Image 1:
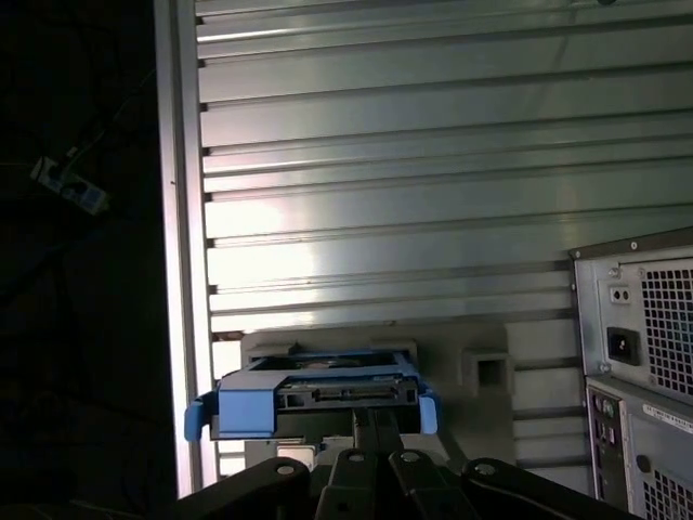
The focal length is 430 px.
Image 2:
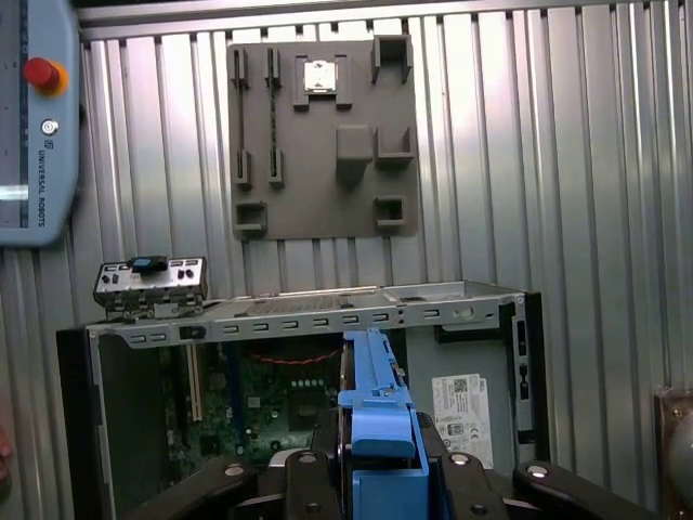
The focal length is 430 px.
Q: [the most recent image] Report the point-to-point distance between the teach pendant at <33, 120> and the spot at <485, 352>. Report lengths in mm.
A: Best guess: 498 mm.
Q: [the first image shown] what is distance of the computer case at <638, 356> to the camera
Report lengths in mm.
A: The camera is 290 mm from the computer case at <638, 356>.
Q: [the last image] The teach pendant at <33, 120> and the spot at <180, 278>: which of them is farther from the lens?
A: The more distant is the teach pendant at <33, 120>.
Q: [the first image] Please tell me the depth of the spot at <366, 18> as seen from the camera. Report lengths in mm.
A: About 369 mm from the camera.
